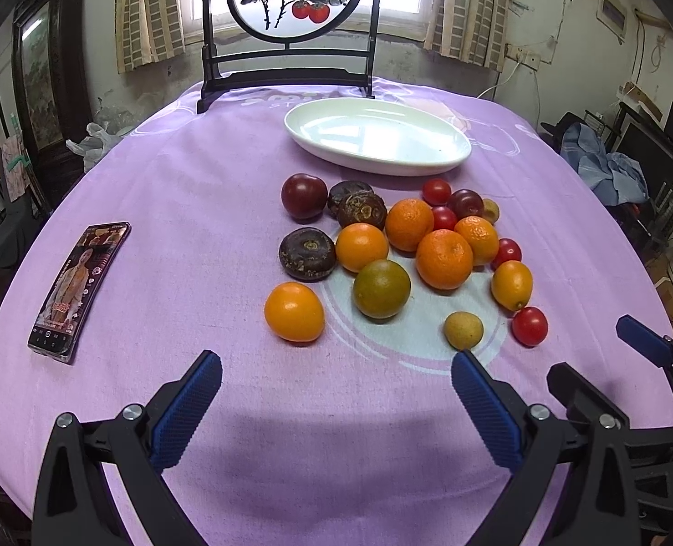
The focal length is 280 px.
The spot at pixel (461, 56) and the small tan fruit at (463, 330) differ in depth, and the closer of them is the small tan fruit at (463, 330).
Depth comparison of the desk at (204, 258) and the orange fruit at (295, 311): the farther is the desk.
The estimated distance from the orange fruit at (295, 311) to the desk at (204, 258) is 0.109 meters.
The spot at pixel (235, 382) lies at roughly 0.155 meters from the camera.
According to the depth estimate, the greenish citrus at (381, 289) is 0.169 meters from the camera.
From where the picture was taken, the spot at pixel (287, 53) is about 0.431 meters away.
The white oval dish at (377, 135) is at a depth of 0.368 meters.
